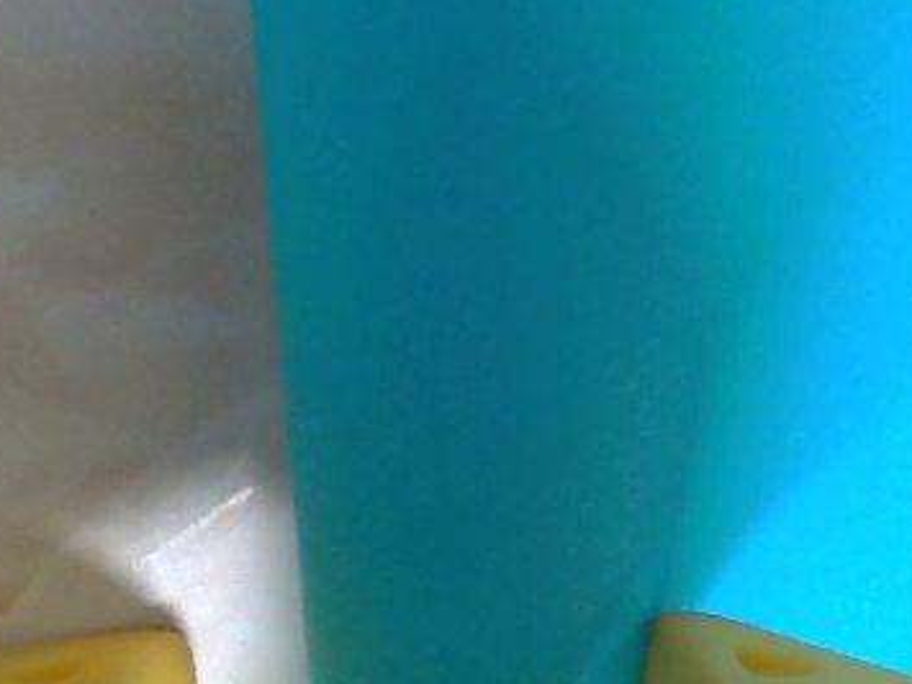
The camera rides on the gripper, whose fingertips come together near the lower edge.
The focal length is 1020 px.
- What side-to-side motion aligns the claw with the teal paper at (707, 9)?
- right 2.3 cm
- What's the remaining forward stroke to the teal paper?
- approximately 1.0 cm
